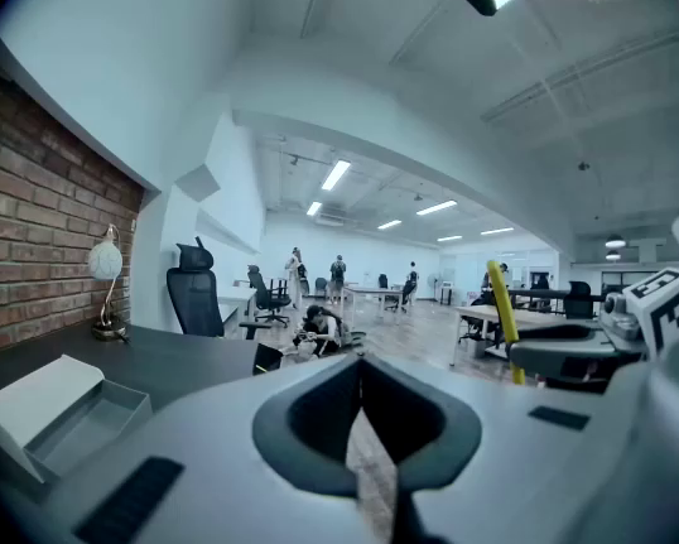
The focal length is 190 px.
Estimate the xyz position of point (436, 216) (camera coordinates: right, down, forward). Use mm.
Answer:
(2764, -1600, 4899)

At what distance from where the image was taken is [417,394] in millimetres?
57

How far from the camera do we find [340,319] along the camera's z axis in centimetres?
261.4

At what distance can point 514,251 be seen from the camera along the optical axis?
4158 mm

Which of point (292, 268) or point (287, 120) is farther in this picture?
point (292, 268)

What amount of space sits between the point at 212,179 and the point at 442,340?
374.0 centimetres

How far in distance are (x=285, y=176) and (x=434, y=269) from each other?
4.914m

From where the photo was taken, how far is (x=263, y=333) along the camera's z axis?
303.1 cm

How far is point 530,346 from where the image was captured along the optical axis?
0.381 feet

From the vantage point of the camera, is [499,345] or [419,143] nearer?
[419,143]

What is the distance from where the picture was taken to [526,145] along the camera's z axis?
204.5cm

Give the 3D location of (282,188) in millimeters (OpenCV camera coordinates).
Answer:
(-1623, -2276, 4933)

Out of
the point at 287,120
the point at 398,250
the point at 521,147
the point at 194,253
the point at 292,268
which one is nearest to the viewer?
the point at 194,253

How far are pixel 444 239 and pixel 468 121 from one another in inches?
144.85

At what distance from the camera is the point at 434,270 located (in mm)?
5367

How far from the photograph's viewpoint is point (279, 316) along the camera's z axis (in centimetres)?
369.4

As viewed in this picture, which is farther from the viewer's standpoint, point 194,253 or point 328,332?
point 328,332

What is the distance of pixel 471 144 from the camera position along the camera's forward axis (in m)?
1.765

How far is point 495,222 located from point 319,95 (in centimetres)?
566.3

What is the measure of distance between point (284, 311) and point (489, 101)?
17.855ft

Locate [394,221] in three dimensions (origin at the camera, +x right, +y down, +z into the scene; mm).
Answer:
(1546, -1439, 5121)

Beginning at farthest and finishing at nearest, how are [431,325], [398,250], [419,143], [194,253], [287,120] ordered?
1. [398,250]
2. [431,325]
3. [419,143]
4. [287,120]
5. [194,253]

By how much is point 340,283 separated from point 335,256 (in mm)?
838
